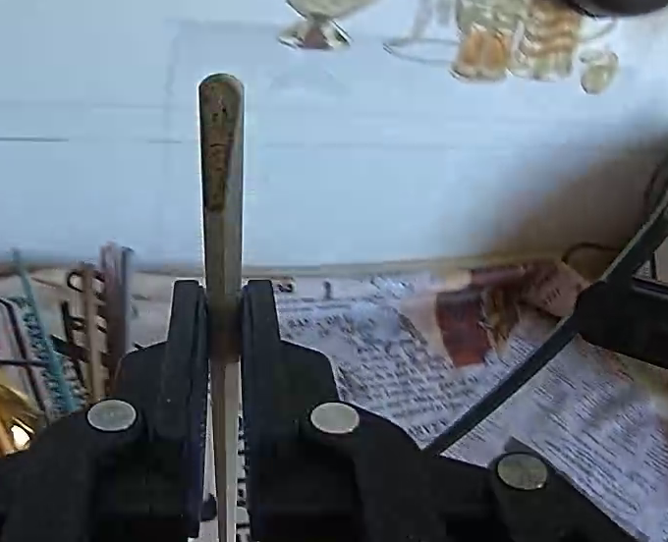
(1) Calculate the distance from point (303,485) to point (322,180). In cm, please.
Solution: roughly 41.7 cm
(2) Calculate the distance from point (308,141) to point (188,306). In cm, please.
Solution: roughly 35.8 cm
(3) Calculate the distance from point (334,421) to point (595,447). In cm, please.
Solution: roughly 51.3 cm
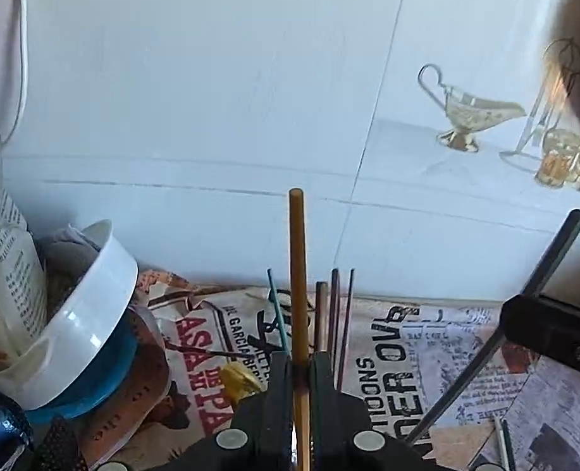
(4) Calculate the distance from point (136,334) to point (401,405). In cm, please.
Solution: roughly 29.5 cm
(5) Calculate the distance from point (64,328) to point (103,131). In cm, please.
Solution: roughly 19.1 cm
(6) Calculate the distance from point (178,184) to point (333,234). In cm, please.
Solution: roughly 17.2 cm
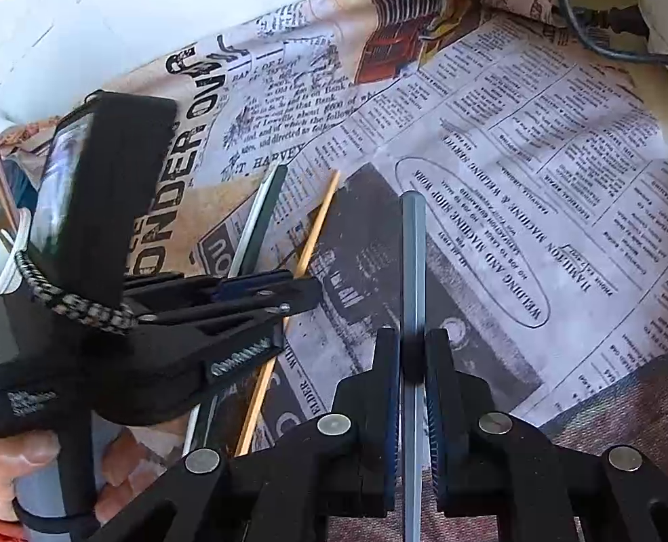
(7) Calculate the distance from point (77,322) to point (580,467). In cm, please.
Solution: roughly 13.1 cm
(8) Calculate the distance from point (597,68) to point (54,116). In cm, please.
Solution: roughly 64.7 cm
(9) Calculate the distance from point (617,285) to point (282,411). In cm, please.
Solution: roughly 18.8 cm
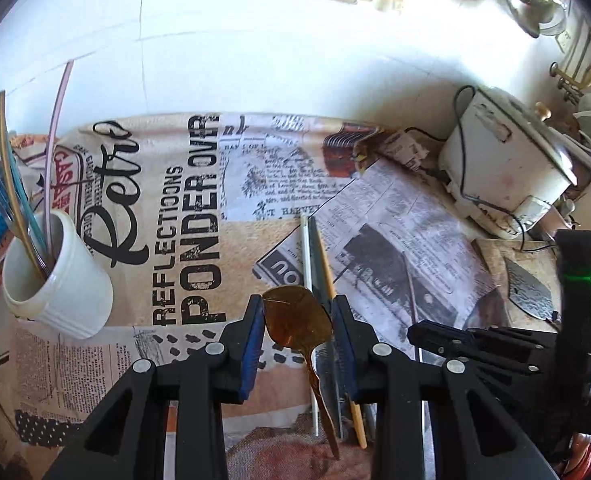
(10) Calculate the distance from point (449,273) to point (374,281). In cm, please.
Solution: roughly 12.7 cm
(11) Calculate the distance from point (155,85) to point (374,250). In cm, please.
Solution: roughly 35.6 cm
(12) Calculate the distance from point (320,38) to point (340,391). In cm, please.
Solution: roughly 40.4 cm
